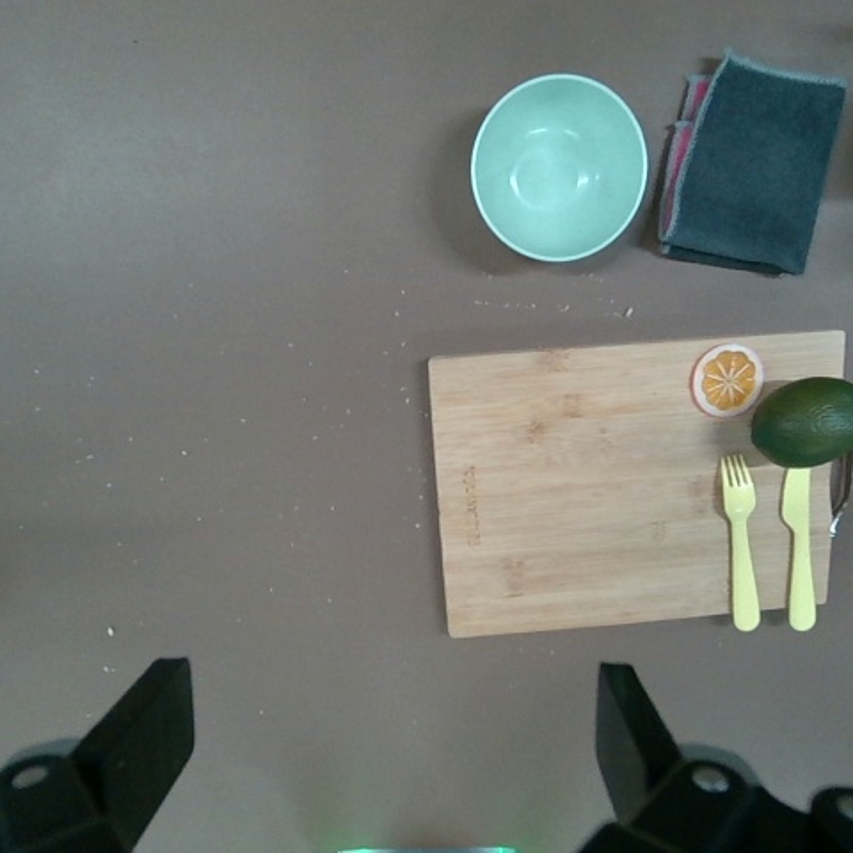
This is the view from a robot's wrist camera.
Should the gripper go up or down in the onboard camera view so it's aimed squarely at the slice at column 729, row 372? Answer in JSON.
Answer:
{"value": "up"}
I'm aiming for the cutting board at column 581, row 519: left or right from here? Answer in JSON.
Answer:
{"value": "right"}
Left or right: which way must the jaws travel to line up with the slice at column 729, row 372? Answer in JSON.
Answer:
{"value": "right"}
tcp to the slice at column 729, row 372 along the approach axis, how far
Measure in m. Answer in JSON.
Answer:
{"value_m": 0.379}
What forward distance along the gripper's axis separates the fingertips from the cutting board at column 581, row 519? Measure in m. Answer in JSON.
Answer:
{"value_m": 0.392}
